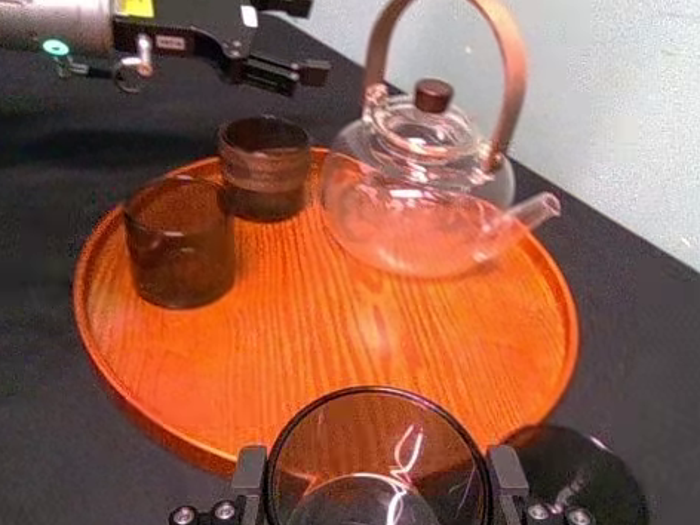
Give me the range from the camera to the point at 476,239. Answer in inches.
Roughly 15.6 inches
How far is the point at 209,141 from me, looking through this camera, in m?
Roughly 0.567 metres
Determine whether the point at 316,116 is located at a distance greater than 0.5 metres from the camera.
Yes
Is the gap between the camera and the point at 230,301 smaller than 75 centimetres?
Yes
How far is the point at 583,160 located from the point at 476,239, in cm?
Roughly 22.9 centimetres
